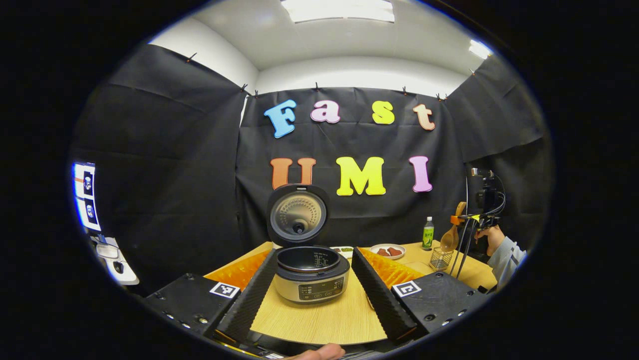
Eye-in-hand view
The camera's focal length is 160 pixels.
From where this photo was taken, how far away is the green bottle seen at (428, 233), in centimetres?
60.7 cm
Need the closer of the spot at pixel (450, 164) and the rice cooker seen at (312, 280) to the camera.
the rice cooker seen at (312, 280)
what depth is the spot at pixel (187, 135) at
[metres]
0.644 m
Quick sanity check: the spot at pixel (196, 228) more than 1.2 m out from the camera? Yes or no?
no
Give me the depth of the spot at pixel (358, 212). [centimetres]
98.1 cm
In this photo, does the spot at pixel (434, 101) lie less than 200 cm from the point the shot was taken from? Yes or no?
yes
